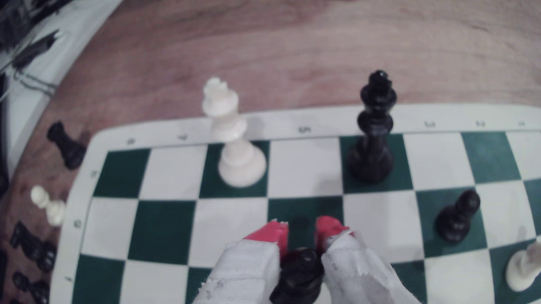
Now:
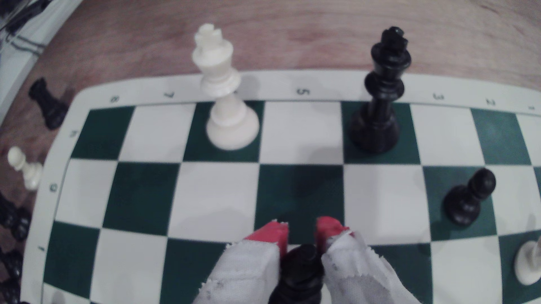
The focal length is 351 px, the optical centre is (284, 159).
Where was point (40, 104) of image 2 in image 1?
[59, 146]
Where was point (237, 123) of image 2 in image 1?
[246, 163]
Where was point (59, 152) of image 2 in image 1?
[80, 191]
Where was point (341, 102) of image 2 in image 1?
[339, 138]
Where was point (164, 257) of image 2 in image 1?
[186, 283]
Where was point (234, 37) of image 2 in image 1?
[239, 79]
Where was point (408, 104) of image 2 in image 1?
[401, 134]
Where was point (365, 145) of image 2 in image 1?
[362, 176]
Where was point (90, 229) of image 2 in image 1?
[116, 261]
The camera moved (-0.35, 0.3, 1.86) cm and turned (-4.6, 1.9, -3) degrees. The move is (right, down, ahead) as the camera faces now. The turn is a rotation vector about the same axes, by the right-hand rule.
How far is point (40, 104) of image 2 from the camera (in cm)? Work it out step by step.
Same point in image 1: (59, 146)
Lens distortion: too large to triangulate
Depth by eye ≈ 16.4 cm
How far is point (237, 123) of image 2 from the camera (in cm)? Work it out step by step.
Same point in image 1: (246, 163)
Lens distortion: small
With the camera's turn undone = (246, 163) rotated by (4.6, -1.9, 3) degrees = (235, 132)
Shift in y = 132 - 123 = 9 px, too small to triangulate
Depth by eye ≈ 15.7 cm
